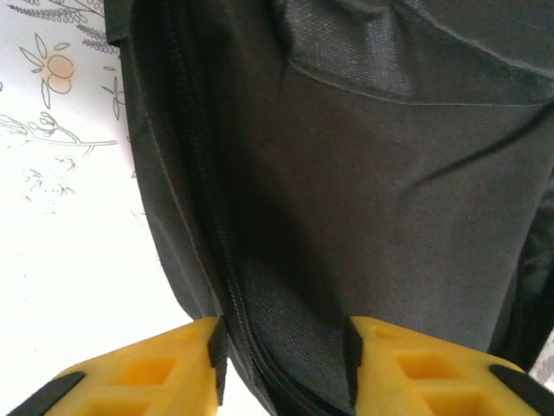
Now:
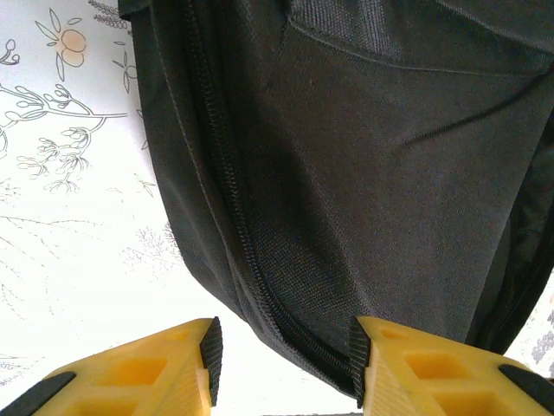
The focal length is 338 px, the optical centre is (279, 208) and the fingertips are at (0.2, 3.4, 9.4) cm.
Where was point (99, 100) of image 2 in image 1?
[86, 128]
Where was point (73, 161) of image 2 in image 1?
[58, 191]
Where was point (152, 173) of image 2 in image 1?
[141, 204]
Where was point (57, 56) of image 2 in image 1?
[43, 83]
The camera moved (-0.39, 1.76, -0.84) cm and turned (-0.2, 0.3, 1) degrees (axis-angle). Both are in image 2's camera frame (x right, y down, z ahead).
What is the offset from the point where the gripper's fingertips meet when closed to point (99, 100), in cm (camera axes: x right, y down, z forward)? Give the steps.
In image 1: (86, 128)
Lens distortion: small
Corrected for the turn = (86, 128) rotated by (0.2, -0.3, -1) degrees = (82, 130)
Shift in y = 130 - 100 = 30 px
Pixels from centre = 130 - 208 = -78 px
Depth = (focal length * move down - pixels from centre * move ahead) / shift = (338 * 1.76 - (-78) * (-0.84)) / 30 = (594.88 - 65.52) / 30 = 529.36 / 30 = 17.6 cm
Right of the camera: about -9.5 cm
Down from the camera: about -5.7 cm
Offset = (right, down, depth) - fingertips = (-9.5, -5.7, 17.6) - (0.2, 3.4, 9.4) = (-9.7, -9.1, 8.2) cm
Is that point where the fingertips would close? no
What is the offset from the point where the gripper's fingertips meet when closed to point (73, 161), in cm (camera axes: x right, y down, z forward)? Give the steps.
In image 1: (58, 191)
Lens distortion: small
Corrected for the turn = (58, 191) rotated by (0.2, -0.3, -1) degrees = (55, 194)
Shift in y = 194 - 161 = 33 px
Pixels from centre = 194 - 208 = -14 px
Depth = (focal length * move down - pixels from centre * move ahead) / shift = (338 * 1.76 - (-14) * (-0.84)) / 33 = (594.88 - 11.76) / 33 = 583.12 / 33 = 17.7 cm
Right of the camera: about -11.0 cm
Down from the camera: about -2.5 cm
Offset = (right, down, depth) - fingertips = (-11.0, -2.5, 17.7) - (0.2, 3.4, 9.4) = (-11.2, -5.9, 8.3) cm
Is that point where the fingertips would close? no
